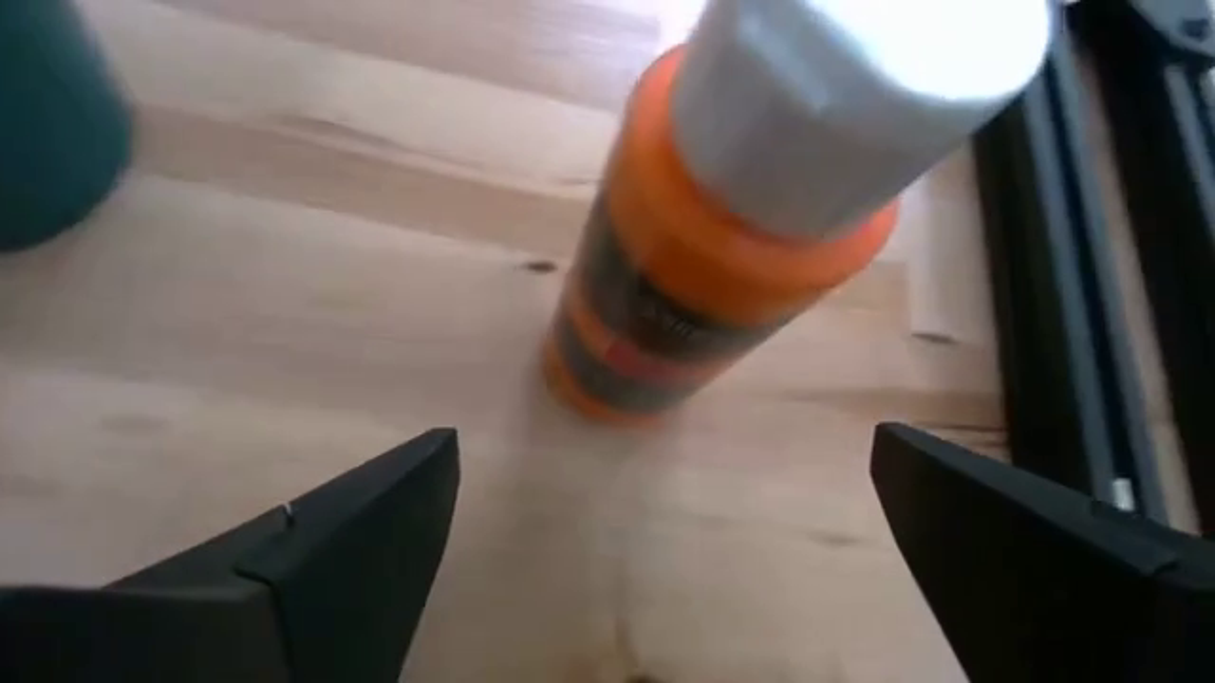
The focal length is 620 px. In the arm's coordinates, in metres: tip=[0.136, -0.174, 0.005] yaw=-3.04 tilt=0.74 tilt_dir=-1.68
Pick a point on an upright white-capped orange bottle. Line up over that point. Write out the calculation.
Upright white-capped orange bottle: at (712, 247)
Going straight down, the gripper lands at: (644, 469)
Offset right in the picture: about -0.011 m (as if seen from straight overhead; perspective puts the point's pixel right of the landing spot)
Offset up in the picture: about 0.012 m
Picture right, in the arm's axes = (cos(yaw), sin(yaw)) = (cos(-3.04), sin(-3.04)) = (-0.995, -0.101)
Picture up, in the arm's axes = (-sin(yaw), cos(yaw)) = (0.101, -0.995)
Move = offset right * picture right + offset up * picture up = -0.011 * (-0.995, -0.101) + 0.012 * (0.101, -0.995) = (0.012, -0.011) m
Target = tip + move = (0.136, -0.174) + (0.012, -0.011) = (0.148, -0.185) m
Length of the move = sqrt(0.012^2 + (-0.011)^2) = 0.016 m
Lined up before moving (within 0.02 m)? 0.016 < 0.02, so yes
